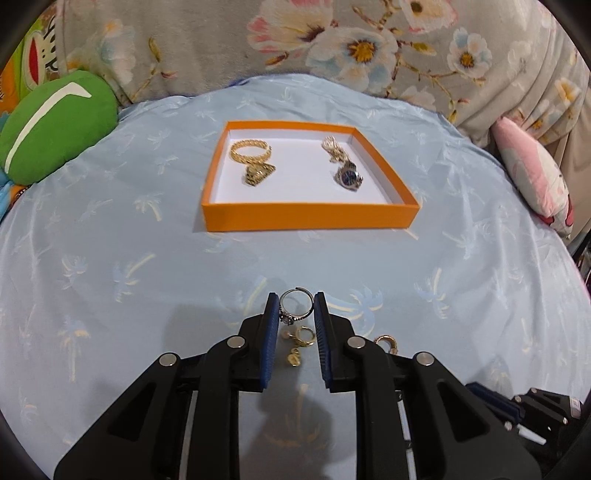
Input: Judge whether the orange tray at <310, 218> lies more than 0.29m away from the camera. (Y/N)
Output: N.
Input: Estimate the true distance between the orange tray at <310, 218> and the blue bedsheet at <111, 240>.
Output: The 3D distance between the orange tray at <310, 218> and the blue bedsheet at <111, 240> comes to 0.196m.
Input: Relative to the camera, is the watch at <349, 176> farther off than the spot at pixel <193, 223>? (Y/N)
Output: Y.
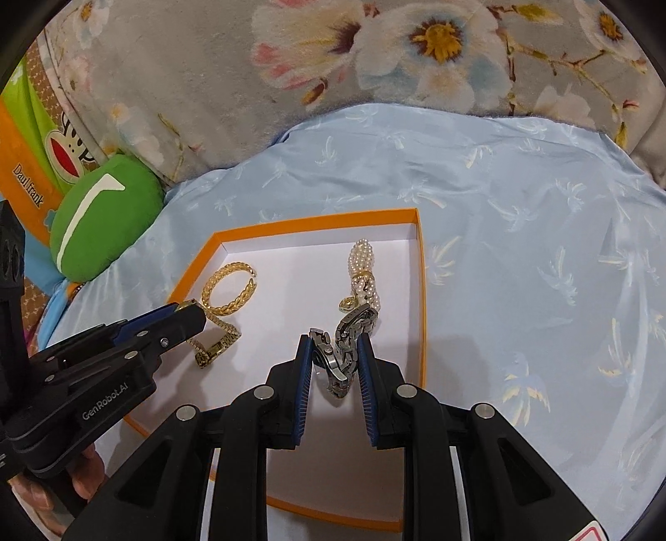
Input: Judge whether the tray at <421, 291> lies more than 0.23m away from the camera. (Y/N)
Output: N.
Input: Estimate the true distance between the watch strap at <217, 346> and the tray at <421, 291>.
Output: The 3D distance between the watch strap at <217, 346> and the tray at <421, 291> comes to 0.155m.
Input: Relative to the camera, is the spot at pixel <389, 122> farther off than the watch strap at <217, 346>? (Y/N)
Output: Y.
